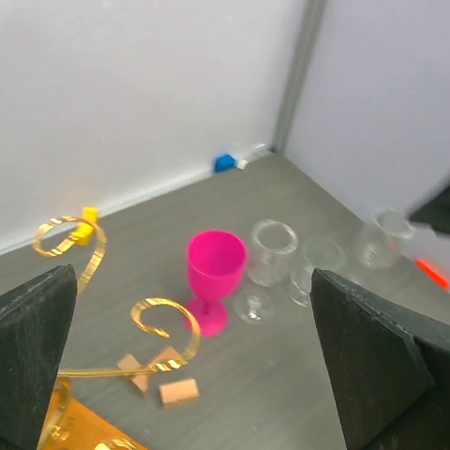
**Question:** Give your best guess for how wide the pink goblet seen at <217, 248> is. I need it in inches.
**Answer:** approximately 2.7 in

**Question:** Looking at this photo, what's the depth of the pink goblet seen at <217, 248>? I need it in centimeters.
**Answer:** approximately 58.5 cm

